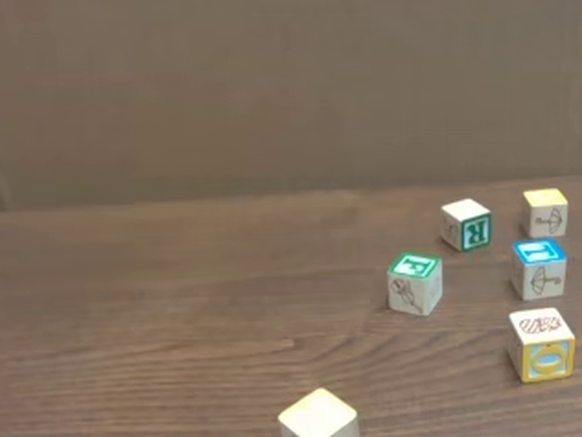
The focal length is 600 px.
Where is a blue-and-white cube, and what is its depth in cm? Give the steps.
Pixel: (540, 259)
Edge pixels: (539, 240), (539, 297)
Apparent size = 297 - 240 = 57 px
Physical size ≈ 4.1 cm
Distance from the camera = focal length * physical size / apparent size = 600 * 4.1 / 57 = 43.2 cm
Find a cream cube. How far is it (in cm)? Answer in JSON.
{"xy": [319, 423], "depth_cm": 29.6}
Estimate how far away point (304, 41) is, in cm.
57.2
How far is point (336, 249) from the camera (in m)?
0.52
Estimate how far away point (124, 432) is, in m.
0.34
